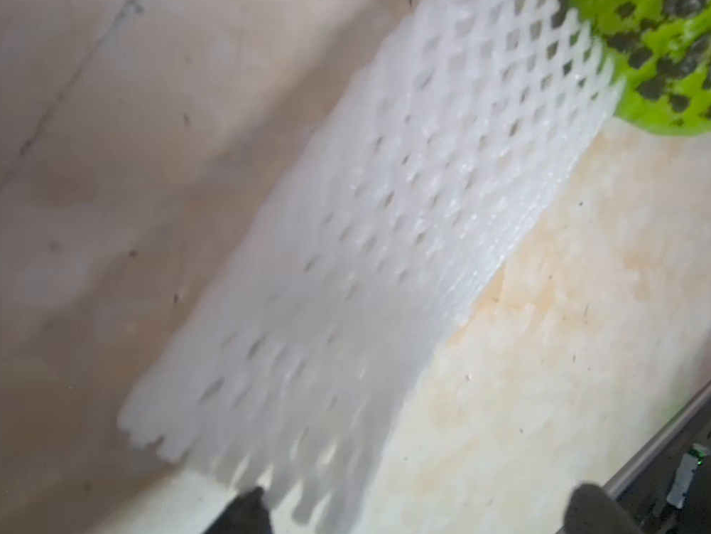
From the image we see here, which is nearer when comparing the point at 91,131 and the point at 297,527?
the point at 91,131

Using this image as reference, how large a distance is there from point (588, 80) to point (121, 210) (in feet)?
0.420

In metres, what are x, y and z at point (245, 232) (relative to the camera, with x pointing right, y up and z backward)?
(-0.023, 0.007, -0.109)

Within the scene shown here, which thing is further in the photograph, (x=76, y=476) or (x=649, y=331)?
(x=649, y=331)

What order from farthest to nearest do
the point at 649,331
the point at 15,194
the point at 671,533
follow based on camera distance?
the point at 671,533
the point at 649,331
the point at 15,194

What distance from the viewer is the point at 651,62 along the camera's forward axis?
12.4 cm

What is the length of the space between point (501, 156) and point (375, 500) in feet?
0.346

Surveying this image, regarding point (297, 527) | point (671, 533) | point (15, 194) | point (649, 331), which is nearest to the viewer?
point (15, 194)

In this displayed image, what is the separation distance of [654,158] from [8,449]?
0.256 m

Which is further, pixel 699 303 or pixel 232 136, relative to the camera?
pixel 699 303

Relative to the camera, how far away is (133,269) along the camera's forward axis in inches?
3.86

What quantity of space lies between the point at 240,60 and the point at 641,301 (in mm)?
236

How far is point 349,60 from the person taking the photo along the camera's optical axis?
112 millimetres

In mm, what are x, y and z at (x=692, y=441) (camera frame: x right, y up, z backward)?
(244, -118, -322)

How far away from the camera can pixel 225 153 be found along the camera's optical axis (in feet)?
0.336

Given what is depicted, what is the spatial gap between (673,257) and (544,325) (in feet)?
0.431

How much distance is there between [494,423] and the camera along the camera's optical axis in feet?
0.600

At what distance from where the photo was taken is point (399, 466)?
15.6 centimetres

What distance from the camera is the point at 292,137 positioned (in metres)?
0.109

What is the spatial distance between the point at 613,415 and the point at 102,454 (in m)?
0.247

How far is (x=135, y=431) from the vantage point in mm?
105

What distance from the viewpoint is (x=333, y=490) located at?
0.136m

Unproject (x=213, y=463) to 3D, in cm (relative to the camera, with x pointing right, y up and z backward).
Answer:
(-3.1, -4.1, -11.6)
